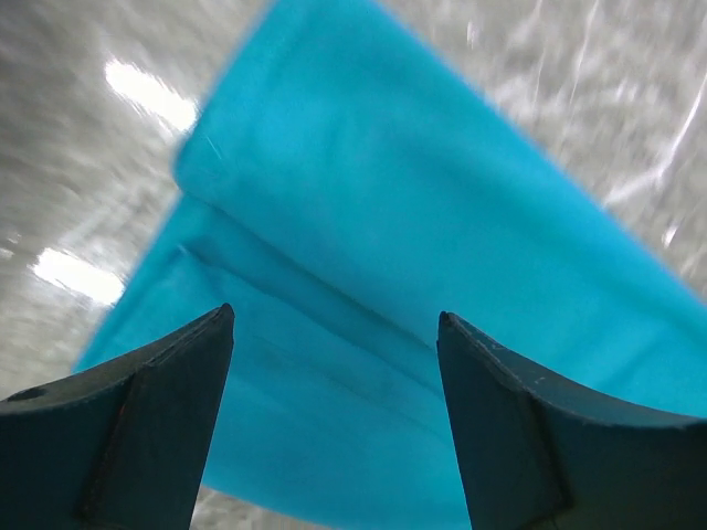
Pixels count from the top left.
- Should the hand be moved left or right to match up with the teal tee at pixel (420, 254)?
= right
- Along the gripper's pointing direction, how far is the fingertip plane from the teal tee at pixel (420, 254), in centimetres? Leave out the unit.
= 6.6
